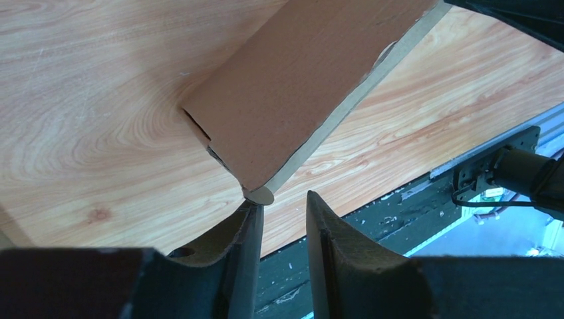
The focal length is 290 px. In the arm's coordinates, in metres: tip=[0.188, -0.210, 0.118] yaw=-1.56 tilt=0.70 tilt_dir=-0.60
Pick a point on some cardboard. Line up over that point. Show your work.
Cardboard: at (277, 98)
Where the gripper would land: (227, 142)
Offset right in the picture ≈ 0.004 m
Offset up in the picture ≈ 0.048 m
Picture right, in the arm's axes = (cos(yaw), sin(yaw)) = (cos(-1.56), sin(-1.56)) = (0.011, -1.000)
Picture up, in the arm's axes = (-sin(yaw), cos(yaw)) = (1.000, 0.011)
Move = offset right × picture right + offset up × picture up = 0.004 × (0.011, -1.000) + 0.048 × (1.000, 0.011) = (0.048, -0.003) m
Goal = tip + move = (0.188, -0.210) + (0.048, -0.003) = (0.236, -0.213) m
Length of the move = √(0.048² + (-0.003)²) = 0.048 m
Lined up before moving (within 0.02 m)? 0.048 ≥ 0.02, so no
